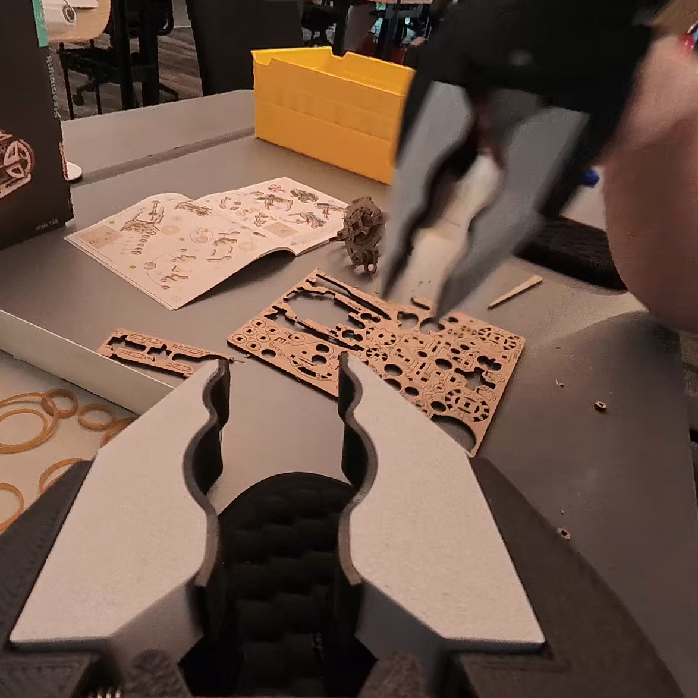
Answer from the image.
### For this photo, is pixel (x=531, y=123) or pixel (x=489, y=448) closer to the camera?
A: pixel (x=489, y=448) B: pixel (x=531, y=123)
B: pixel (x=531, y=123)

### For this photo, is pixel (x=405, y=305) or pixel (x=662, y=84) closer to the camera?
A: pixel (x=662, y=84) B: pixel (x=405, y=305)
A: pixel (x=662, y=84)

### For this photo, is pixel (x=71, y=187) or pixel (x=422, y=216) closer to the camera?
A: pixel (x=71, y=187) B: pixel (x=422, y=216)
B: pixel (x=422, y=216)

### depth of pixel (x=230, y=428)
A: 0.500 meters B: 0.270 meters C: 0.927 meters
B: 0.270 meters

### I need the actual distance from pixel (x=531, y=123) to pixel (x=662, y=84), not the on-screen one.
A: 0.057 meters B: 0.165 meters C: 0.116 meters D: 0.081 meters
D: 0.081 meters

